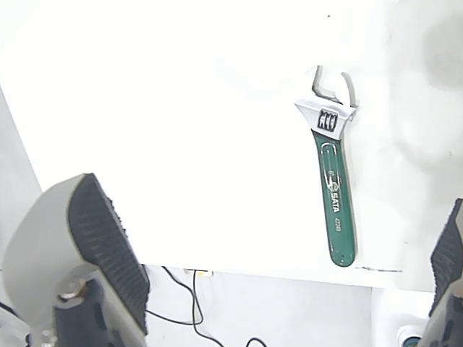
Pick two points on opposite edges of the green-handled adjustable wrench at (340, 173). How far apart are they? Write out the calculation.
Real size ≈ 12.9 cm
Opposite edges: (317, 67), (355, 236)
Size in pixels = √((355 - 317)² + (236 - 67)²) = 173 px
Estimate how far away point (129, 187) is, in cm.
33.0
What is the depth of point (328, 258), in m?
0.289
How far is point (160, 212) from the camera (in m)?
0.330
